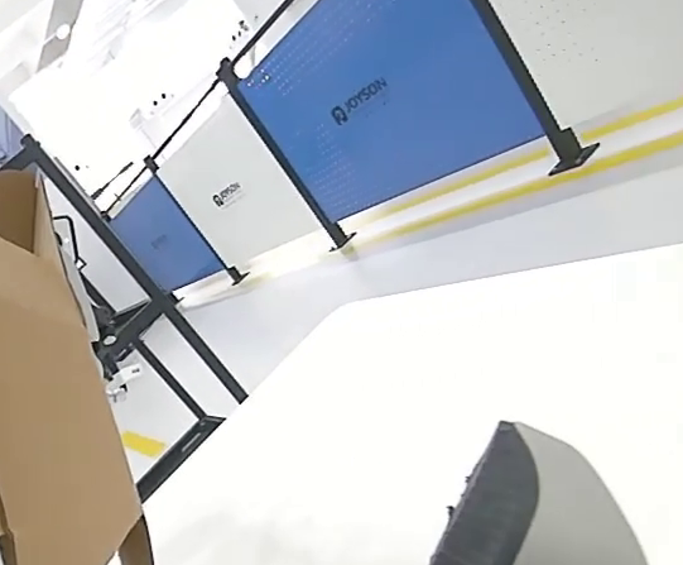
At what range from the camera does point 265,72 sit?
10.378ft

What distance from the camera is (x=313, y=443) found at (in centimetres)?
59.2

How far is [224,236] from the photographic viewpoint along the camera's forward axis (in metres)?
4.269

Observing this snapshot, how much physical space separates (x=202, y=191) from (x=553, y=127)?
2326mm

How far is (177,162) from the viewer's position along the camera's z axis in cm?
412.3

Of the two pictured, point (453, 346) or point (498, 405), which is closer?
point (498, 405)

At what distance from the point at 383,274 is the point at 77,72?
4277mm

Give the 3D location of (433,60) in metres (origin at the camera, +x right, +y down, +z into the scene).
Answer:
(0.319, -0.811, 2.625)

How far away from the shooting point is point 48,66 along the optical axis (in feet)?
18.262

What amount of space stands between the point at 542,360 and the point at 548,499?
433 mm

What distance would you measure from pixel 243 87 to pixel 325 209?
757 millimetres

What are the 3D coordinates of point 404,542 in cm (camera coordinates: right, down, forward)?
(4.1, 17.6, 40.4)

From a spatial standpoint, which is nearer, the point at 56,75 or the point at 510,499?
the point at 510,499

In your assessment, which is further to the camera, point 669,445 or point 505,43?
point 505,43

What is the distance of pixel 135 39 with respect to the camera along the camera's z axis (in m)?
5.940

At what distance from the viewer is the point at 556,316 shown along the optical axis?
0.544 m

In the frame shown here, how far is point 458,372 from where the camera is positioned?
555 millimetres
